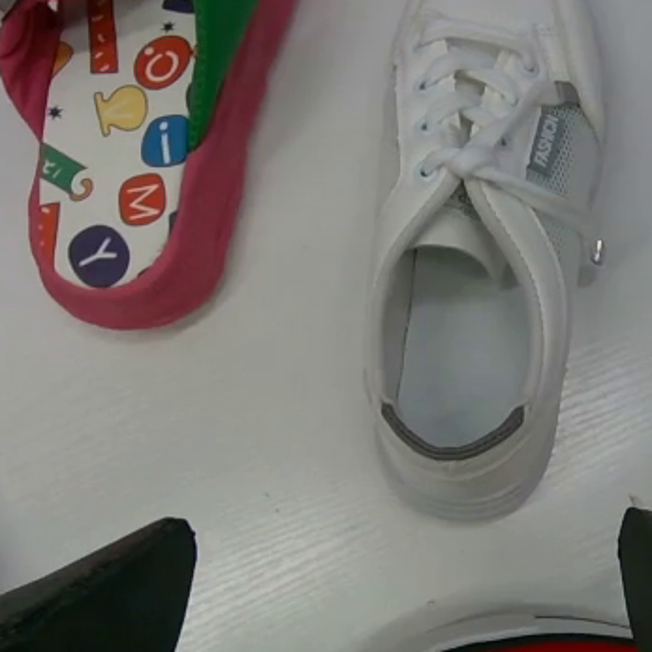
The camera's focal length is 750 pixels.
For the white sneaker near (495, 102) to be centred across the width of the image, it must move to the left.
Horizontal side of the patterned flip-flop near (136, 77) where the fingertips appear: right
